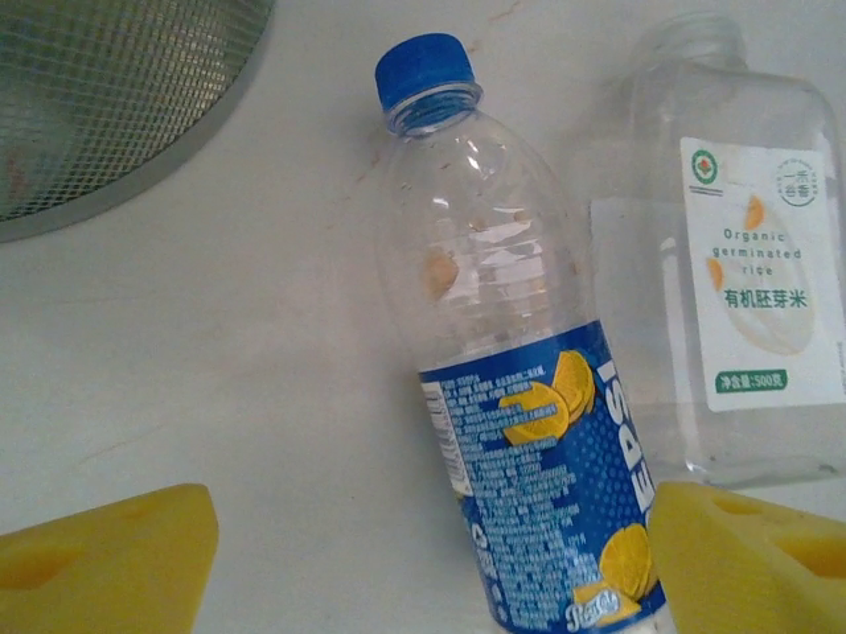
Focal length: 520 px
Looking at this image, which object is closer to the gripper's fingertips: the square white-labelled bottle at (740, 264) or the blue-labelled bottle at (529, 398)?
blue-labelled bottle
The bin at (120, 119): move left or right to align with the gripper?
right
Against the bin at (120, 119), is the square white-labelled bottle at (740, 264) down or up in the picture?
down
